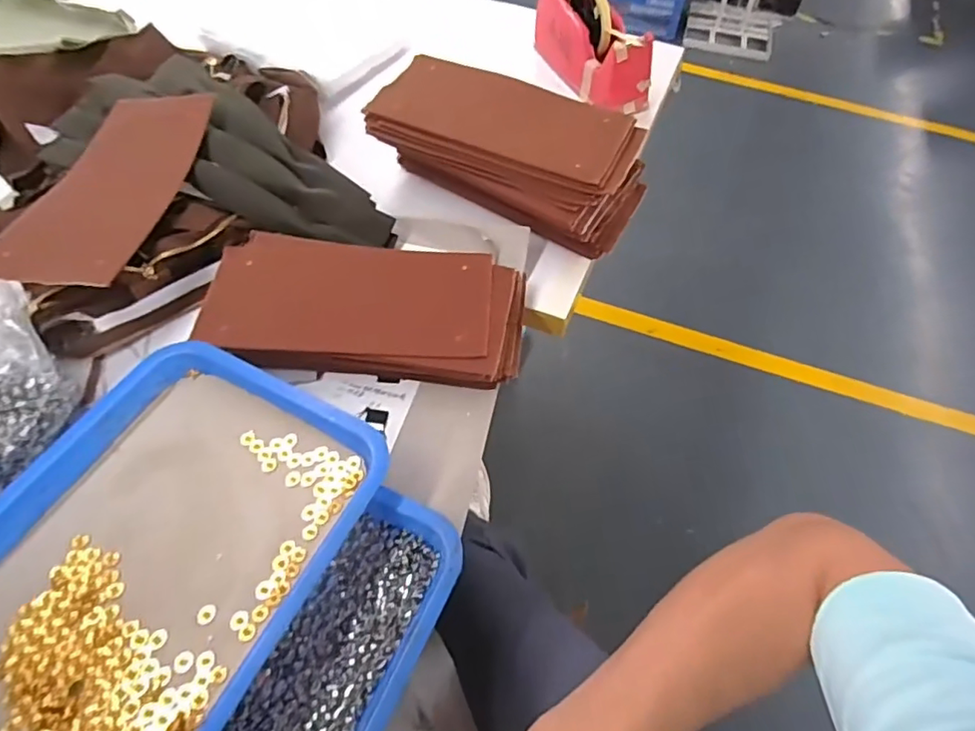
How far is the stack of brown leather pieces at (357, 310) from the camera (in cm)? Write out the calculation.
Edges: (206, 295), (522, 325)
Physical span ≈ 30.1 cm
Span in pixels = √((522 - 206)² + (325 - 295)²) = 317 px
Focal length ≈ 550 px
Distance = focal length · physical span / span in pixels = 550 · 30.1 / 317 = 52.2 cm
